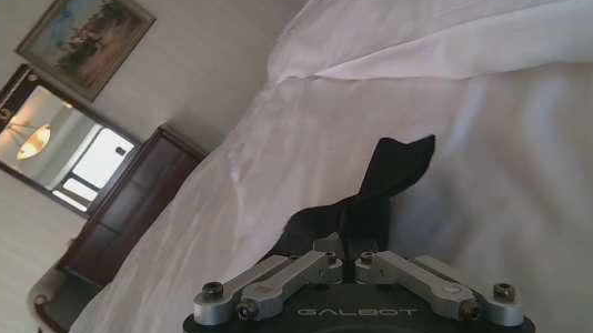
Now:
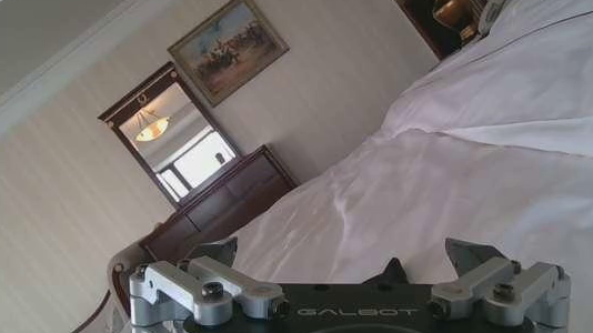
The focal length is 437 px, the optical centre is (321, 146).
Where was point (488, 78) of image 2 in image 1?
[341, 9]
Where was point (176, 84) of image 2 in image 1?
[39, 88]
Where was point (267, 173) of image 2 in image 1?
[172, 155]
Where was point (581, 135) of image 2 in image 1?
[425, 57]
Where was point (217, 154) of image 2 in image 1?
[116, 149]
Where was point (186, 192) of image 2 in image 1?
[94, 197]
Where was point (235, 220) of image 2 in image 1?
[151, 213]
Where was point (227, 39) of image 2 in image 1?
[82, 23]
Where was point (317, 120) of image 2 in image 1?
[208, 86]
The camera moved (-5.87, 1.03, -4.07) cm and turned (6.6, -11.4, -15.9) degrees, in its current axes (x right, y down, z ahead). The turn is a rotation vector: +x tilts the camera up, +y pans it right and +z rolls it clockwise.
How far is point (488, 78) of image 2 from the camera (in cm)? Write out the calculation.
In image 1: (341, 9)
Lens distortion: small
With the camera's turn undone = (341, 9) rotated by (-6.6, 11.4, 15.9) degrees = (458, 81)
Parallax in x = 458 - 488 = -30 px
Pixels from centre = 458 - 321 = 137 px
Depth = (focal length * move right - pixels from centre * move ahead) / parallax = (437 * (-5.87) - 137 * (-4.07)) / (-30) = (-2565.19 - (-557.59)) / (-30) = -2007.6 / (-30) = 66.9 cm
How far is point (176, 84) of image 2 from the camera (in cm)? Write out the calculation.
In image 1: (39, 88)
Lens distortion: small
With the camera's turn undone = (39, 88) rotated by (-6.6, 11.4, 15.9) degrees = (168, 86)
Parallax in x = 168 - 176 = -8 px, too small to triangulate
Depth: about 351.9 cm
